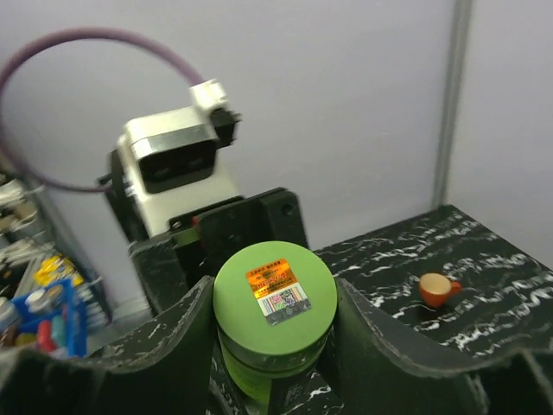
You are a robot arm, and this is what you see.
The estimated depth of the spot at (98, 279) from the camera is 77.2 cm.
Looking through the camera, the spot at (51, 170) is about 64.0 cm away.
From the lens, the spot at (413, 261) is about 81.7 cm away.
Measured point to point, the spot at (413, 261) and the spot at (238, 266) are 76.8 cm apart.
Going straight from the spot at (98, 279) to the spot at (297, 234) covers 72.7 cm.
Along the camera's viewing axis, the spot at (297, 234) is 20.2 cm out.
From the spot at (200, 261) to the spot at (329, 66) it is 68.3 cm.
